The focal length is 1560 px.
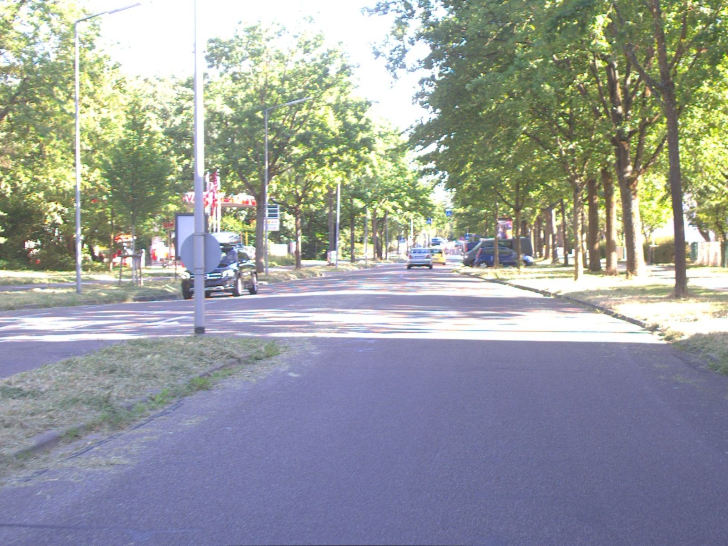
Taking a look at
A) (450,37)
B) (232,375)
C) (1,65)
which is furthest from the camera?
(1,65)

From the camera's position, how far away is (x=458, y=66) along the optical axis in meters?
53.1

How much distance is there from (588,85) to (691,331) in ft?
103

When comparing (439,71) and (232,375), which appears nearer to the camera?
(232,375)

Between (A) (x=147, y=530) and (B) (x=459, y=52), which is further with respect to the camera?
(B) (x=459, y=52)

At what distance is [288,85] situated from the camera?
77.5m

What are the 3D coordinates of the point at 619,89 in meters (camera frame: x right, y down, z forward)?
(8.41, -5.98, 51.37)

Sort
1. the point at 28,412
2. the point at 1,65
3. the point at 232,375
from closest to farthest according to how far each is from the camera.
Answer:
the point at 28,412
the point at 232,375
the point at 1,65

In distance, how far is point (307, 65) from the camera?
78.4 m

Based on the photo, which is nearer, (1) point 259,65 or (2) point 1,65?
(2) point 1,65

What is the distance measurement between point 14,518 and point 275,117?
69.7 metres

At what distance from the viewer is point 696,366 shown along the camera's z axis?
19.5 metres

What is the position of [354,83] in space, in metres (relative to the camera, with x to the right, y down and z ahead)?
(-0.49, -9.55, 79.24)

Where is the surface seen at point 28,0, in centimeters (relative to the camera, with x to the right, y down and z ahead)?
(-1282, -1034, 5933)

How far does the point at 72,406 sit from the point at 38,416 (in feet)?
2.68

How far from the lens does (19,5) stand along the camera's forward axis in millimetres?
53115

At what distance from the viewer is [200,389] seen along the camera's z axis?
50.9ft

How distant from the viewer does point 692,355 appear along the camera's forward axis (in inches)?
842

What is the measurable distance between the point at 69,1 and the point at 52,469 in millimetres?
49641

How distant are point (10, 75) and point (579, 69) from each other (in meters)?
23.3

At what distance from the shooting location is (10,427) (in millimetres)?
11789

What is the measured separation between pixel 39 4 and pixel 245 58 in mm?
23948

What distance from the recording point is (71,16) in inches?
2143
